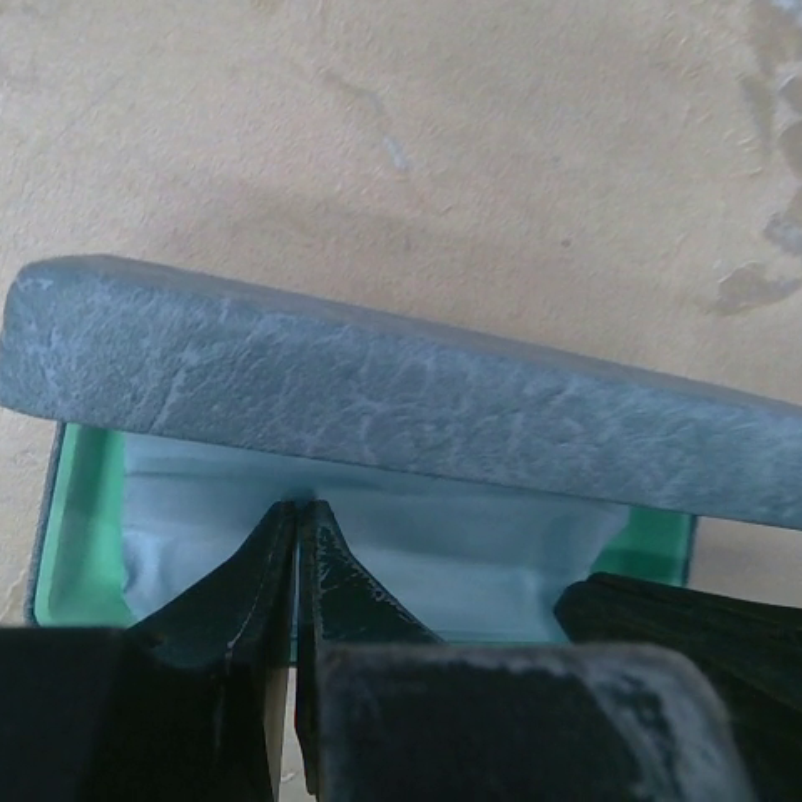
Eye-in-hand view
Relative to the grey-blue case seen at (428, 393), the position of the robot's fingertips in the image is lower.
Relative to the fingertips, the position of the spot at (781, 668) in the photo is lower.
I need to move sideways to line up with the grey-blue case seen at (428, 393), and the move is 1.9 cm right.
